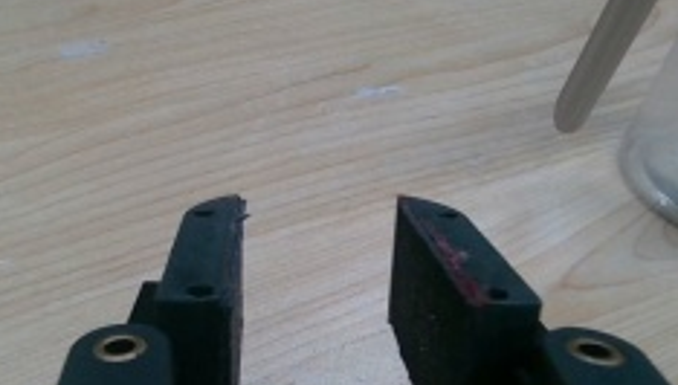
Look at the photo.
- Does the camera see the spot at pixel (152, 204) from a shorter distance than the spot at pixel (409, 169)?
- Yes
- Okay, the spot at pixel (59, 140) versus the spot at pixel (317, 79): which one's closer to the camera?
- The spot at pixel (59, 140)
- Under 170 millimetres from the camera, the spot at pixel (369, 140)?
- No
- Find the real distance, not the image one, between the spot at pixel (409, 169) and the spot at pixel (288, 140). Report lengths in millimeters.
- Approx. 44 millimetres
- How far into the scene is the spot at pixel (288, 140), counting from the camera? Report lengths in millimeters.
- Approx. 227 millimetres
